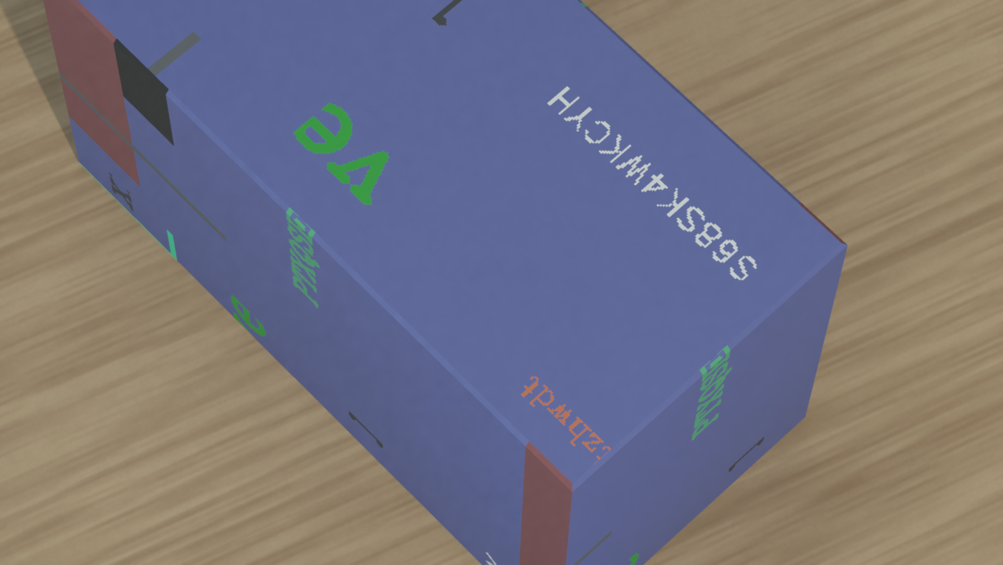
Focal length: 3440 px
How far is the spot at pixel (681, 194) from the spot at pixel (966, 239), in centimeters? Round it. Leave out the unit.

10

In three-dimensional space, how far apart are the spot at pixel (9, 433) and the spot at pixel (511, 542), in centimeters? Round it. Leave out the unit.

10

How far away from the viewer does the spot at pixel (511, 542) sit, in centimeters? Round it. Leave out the unit.

59

Say the depth of the spot at pixel (681, 194). Report lengths in centimeters. Round it. Leave out the unit.

56

What is the depth value of the spot at pixel (966, 239), in centimeters? Round it. Leave out the unit.

64

The spot at pixel (184, 131) from the spot at pixel (304, 268), distance, in centimeters? Round it. Leave out the unit.

3

what is distance of the spot at pixel (304, 268) to the camera
Report lengths in centimeters. Round it. Leave out the unit.

57

